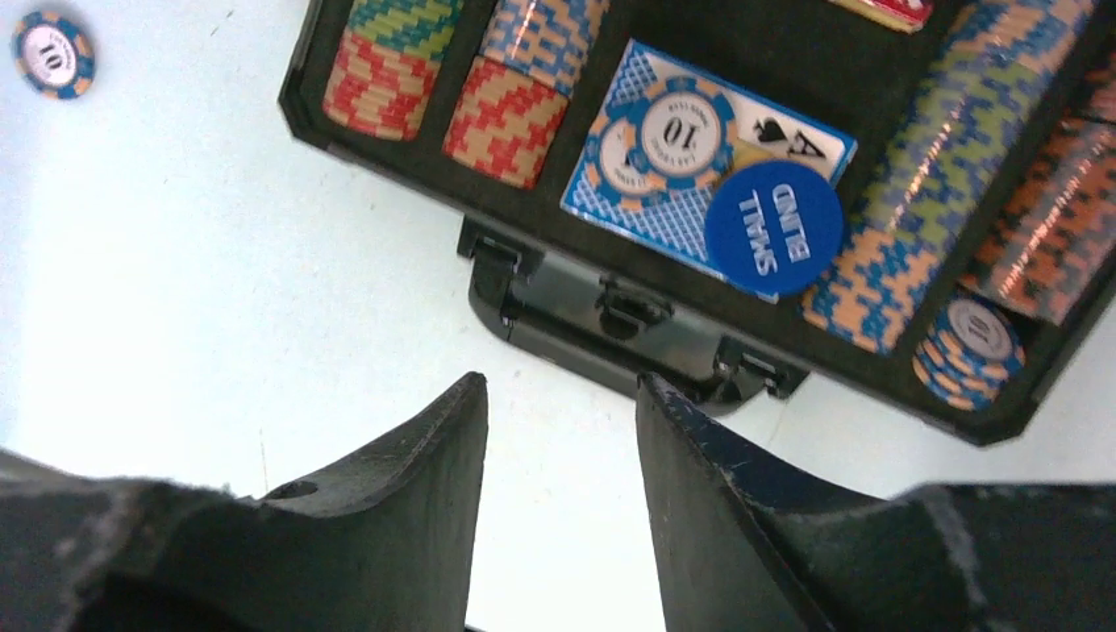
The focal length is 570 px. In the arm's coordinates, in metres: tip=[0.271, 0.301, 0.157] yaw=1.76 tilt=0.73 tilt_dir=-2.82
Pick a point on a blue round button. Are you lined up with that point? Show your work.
Blue round button: pixel (773, 217)
Going straight down, the gripper lands at: (593, 308)
Error right in the picture ~ 0.069 m
Error up in the picture ~ 0.044 m
Picture right, in the arm's axes = (cos(yaw), sin(yaw)) = (cos(1.76), sin(1.76)) = (-0.188, 0.982)
Picture up, in the arm's axes = (-sin(yaw), cos(yaw)) = (-0.982, -0.188)
Move = error right * picture right + error up * picture up = 0.069 * (-0.188, 0.982) + 0.044 * (-0.982, -0.188) = (-0.056, 0.059) m
Goal = tip + move = (0.271, 0.301) + (-0.056, 0.059) = (0.215, 0.360) m
Length of the move = sqrt((-0.056)**2 + 0.059**2) = 0.081 m
Lined up (within 0.02 m)? 0.081 >= 0.02, so no
